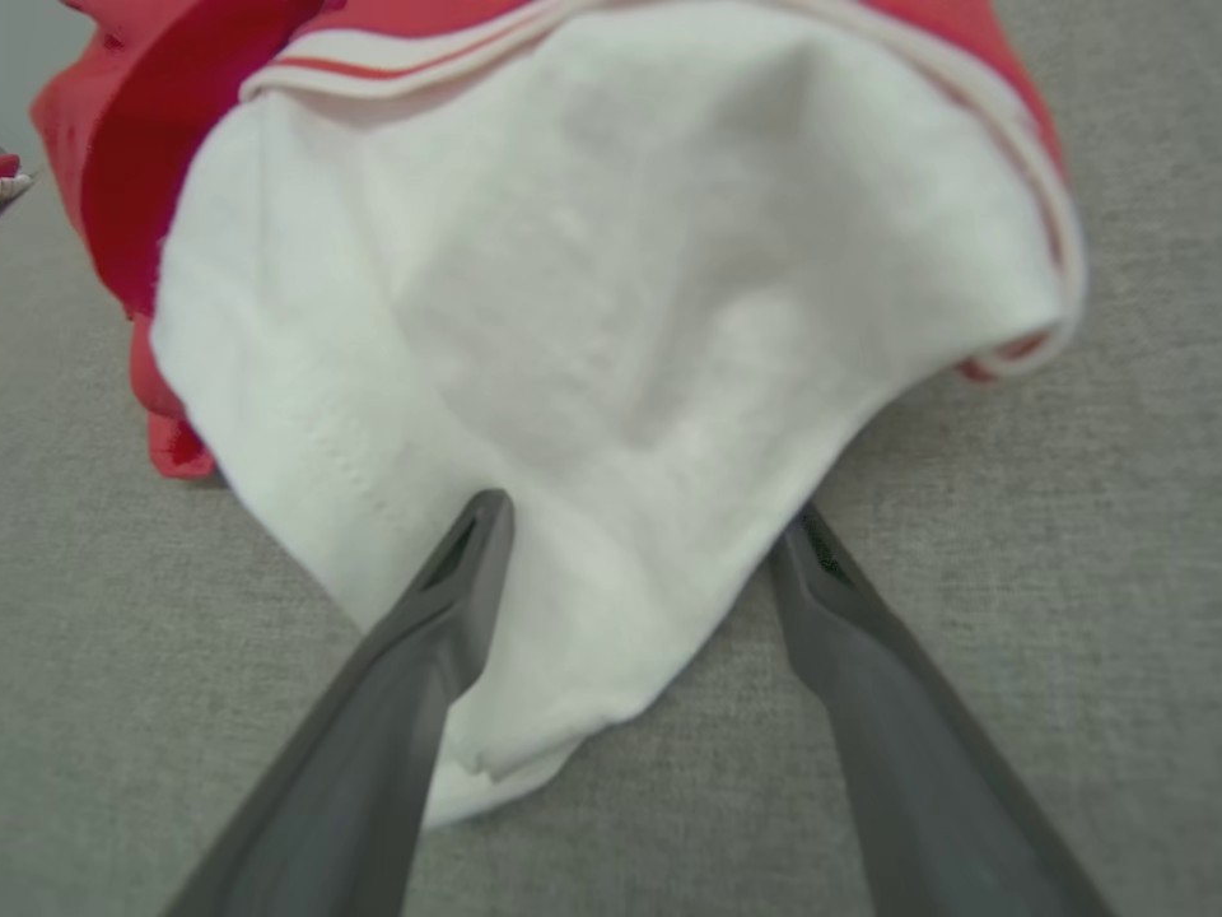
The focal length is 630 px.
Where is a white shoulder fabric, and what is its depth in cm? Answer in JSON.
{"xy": [577, 278], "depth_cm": 8.9}
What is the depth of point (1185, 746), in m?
0.076
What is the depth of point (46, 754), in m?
0.138
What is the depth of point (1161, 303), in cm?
9.9
